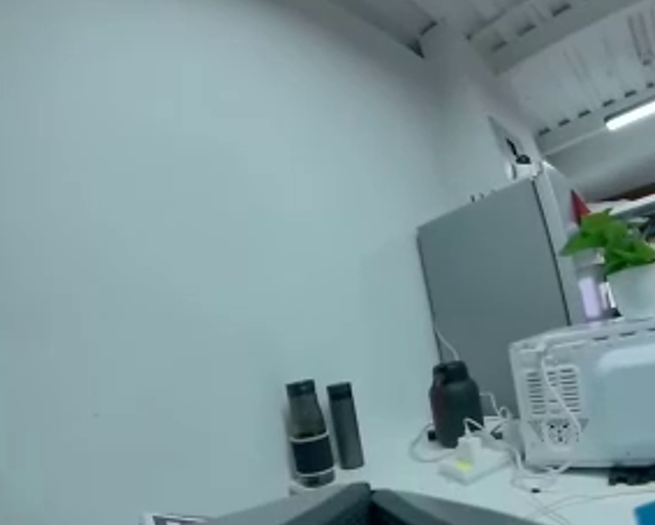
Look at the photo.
**What's the z-distance of point [540, 149] from the camera? Tell me briefly.**
Roughly 307.0 cm.

**Point [505, 237] is less than 50 cm from camera, true?**
No

**Point [561, 21] is how far from point [505, 237]? Answer in a sentence.**
The distance is about 181.1 cm.

